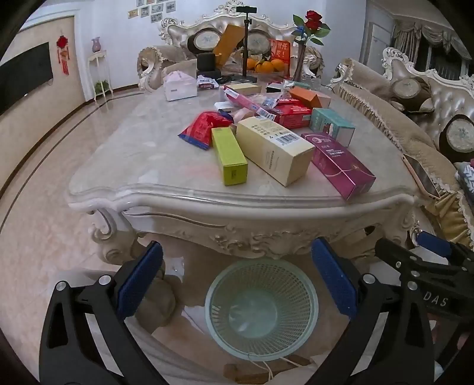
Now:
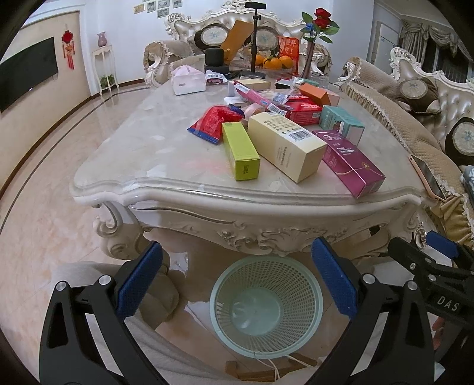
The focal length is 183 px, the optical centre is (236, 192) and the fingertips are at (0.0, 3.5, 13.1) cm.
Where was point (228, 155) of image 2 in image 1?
[217, 160]
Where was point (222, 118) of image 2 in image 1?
[211, 123]
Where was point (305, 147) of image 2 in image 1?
[292, 151]
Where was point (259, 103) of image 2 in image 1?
[248, 107]
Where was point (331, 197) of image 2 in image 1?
[321, 199]
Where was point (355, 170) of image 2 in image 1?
[344, 172]
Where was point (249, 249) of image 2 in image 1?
[242, 253]
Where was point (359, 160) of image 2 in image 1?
[348, 161]
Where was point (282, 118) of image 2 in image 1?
[270, 123]
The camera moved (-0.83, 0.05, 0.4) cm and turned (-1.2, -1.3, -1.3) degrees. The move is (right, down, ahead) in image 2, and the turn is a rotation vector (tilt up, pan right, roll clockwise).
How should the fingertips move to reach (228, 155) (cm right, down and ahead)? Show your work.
Same point in image 1: (217, 160)
Lens distortion: small
With the camera's turn undone = (217, 160) rotated by (1.2, 1.3, 1.3) degrees = (222, 156)
Disparity in x = 222 − 228 = -6 px, too small to triangulate
Estimated depth ≈ 23.7 cm
Right of the camera = (x − centre x) × depth ÷ focal length = (228 − 236) × 23.7 ÷ 183 = -1.0 cm
Down from the camera = (y − centre y) × depth ÷ focal length = (155 − 192) × 23.7 ÷ 183 = -4.8 cm
From the fingertips = (right, down, depth) − fingertips = (-1.0, -4.8, 23.7) − (0.0, 3.5, 13.1) = (-1.0, -8.3, 10.6) cm
Between the fingers? no
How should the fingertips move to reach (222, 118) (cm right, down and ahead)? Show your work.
Same point in image 1: (211, 123)
Lens distortion: small
With the camera's turn undone = (211, 123) rotated by (1.2, 1.3, 1.3) degrees = (217, 118)
Disparity in x = 217 − 222 = -5 px, too small to triangulate
Estimated depth ≈ 26.5 cm
Right of the camera ≈ -2.3 cm
Down from the camera ≈ -11.5 cm
From the fingertips = (right, down, depth) − fingertips = (-2.3, -11.5, 26.5) − (0.0, 3.5, 13.1) = (-2.3, -15.0, 13.4) cm
Between the fingers? no
